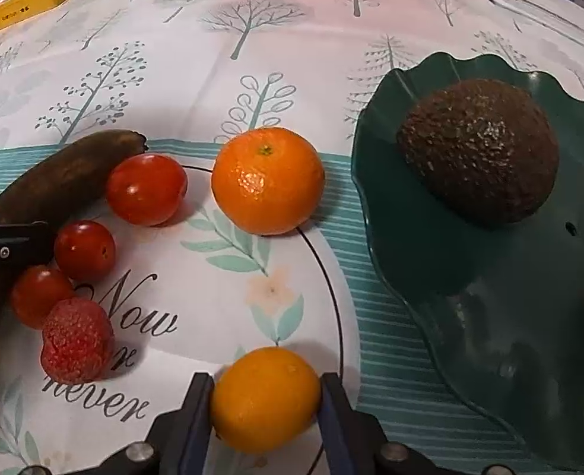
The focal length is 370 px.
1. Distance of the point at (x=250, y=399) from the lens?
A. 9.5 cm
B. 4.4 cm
A.
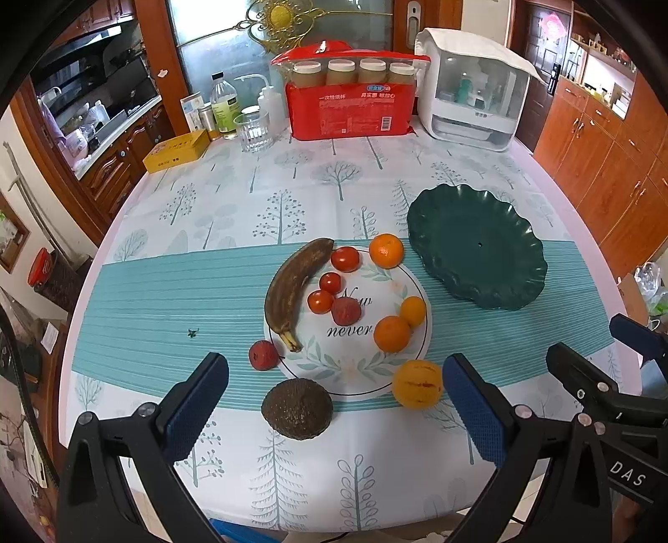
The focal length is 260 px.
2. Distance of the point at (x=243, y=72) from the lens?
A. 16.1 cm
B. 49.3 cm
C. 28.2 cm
B.
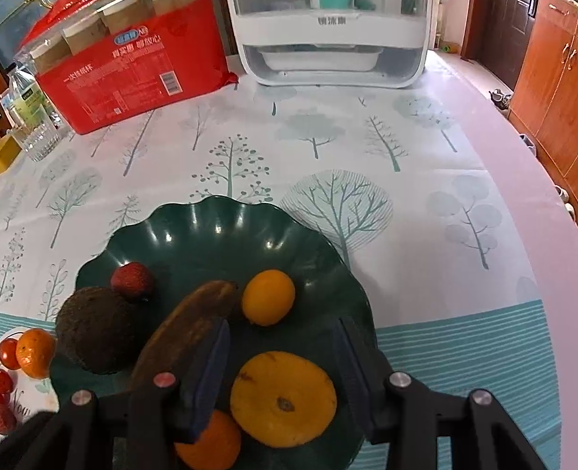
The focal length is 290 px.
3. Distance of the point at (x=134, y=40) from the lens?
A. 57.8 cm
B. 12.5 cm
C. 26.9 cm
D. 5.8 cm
C.
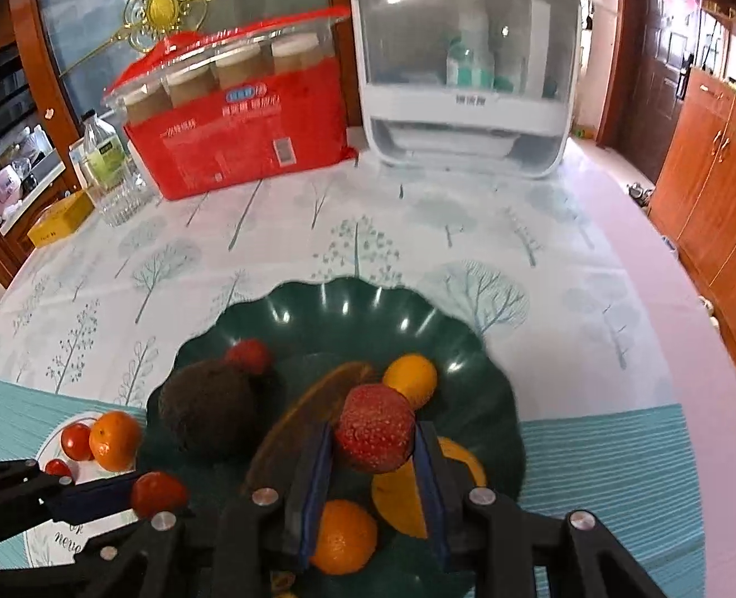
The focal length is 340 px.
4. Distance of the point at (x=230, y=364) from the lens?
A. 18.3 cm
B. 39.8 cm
A.
